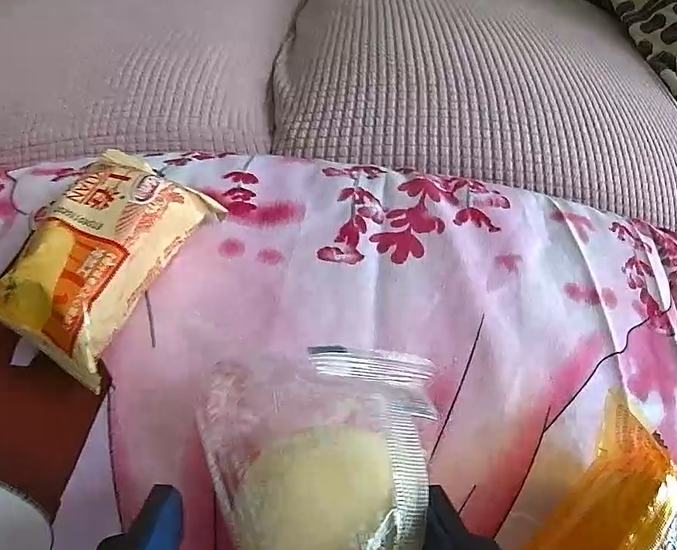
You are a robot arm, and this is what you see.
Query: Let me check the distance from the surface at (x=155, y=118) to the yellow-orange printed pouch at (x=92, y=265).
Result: 18.4 centimeters
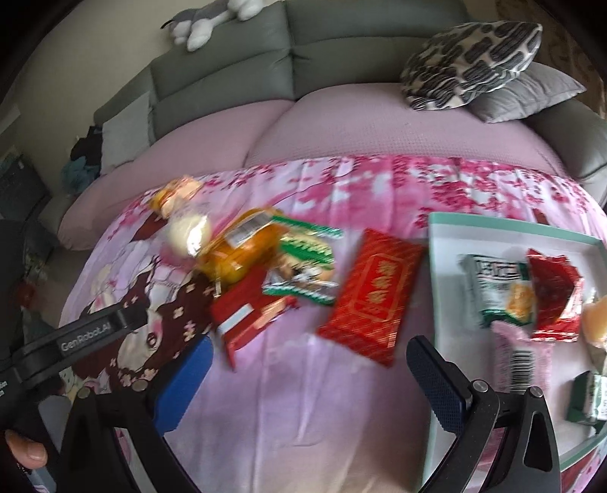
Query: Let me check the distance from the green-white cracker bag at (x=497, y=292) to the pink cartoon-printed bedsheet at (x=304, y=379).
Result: 15.8 centimeters
